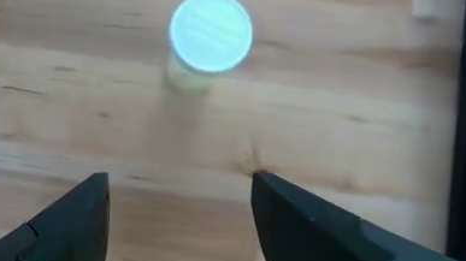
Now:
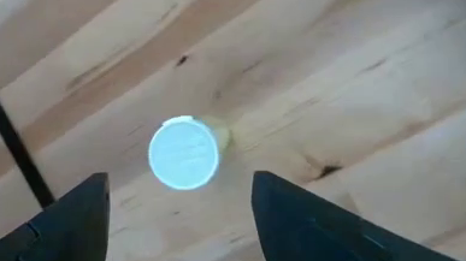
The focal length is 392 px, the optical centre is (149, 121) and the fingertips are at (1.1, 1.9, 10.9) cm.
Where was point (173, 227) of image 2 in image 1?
[90, 127]
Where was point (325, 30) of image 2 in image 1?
[345, 64]
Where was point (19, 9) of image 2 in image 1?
out of view
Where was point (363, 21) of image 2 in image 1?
[374, 79]
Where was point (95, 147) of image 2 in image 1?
out of view
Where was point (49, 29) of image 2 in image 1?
out of view
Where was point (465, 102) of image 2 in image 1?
[394, 193]
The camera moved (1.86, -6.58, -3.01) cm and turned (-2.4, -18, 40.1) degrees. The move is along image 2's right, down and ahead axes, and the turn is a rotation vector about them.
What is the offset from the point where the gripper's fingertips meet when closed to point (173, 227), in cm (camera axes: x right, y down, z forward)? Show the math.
Same point in image 1: (90, 127)
Lens distortion: small
Without the rotation = (90, 127) rotated by (2.4, 18, -40.1) degrees = (217, 107)
Parallax in y = 107 − 227 = -120 px
Pixels from centre = 107 − 121 = -14 px
Depth = (focal length × move down − pixels from centre × move ahead) ÷ parallax = (392 × (-6.58) − (-14) × (-3.01)) ÷ (-120) = (-2579.36 − 42.14) ÷ (-120) = -2621.5 ÷ (-120) = 21.8 cm
Right of the camera = (x − centre x) × depth ÷ focal length = (173 − 149) × 21.8 ÷ 392 = 1.3 cm
Down from the camera = (y − centre y) × depth ÷ focal length = (227 − 121) × 21.8 ÷ 392 = 5.9 cm
From the fingertips = (right, down, depth) − fingertips = (1.3, 5.9, 21.8) − (1.1, 1.9, 10.9) = (0.2, 4.0, 10.9) cm
Between the fingers? no
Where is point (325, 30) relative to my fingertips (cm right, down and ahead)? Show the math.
Same point in image 1: (345, 64)
Lens distortion: small
Without the rotation = (345, 64) rotated by (2.4, 18, -40.1) degrees = (408, -153)
Parallax in y = -153 − 30 = -183 px
Pixels from centre = -153 − 121 = -274 px
Depth = (focal length × move down − pixels from centre × move ahead) ÷ parallax = (392 × (-6.58) − (-274) × (-3.01)) ÷ (-183) = (-2579.36 − 824.74) ÷ (-183) = -3404.1 ÷ (-183) = 18.6 cm
Right of the camera = (x − centre x) × depth ÷ focal length = (325 − 149) × 18.6 ÷ 392 = 8.4 cm
Down from the camera = (y − centre y) × depth ÷ focal length = (30 − 121) × 18.6 ÷ 392 = -4.3 cm
From the fingertips = (right, down, depth) − fingertips = (8.4, -4.3, 18.6) − (1.1, 1.9, 10.9) = (7.3, -6.2, 7.7) cm
Between the fingers? no
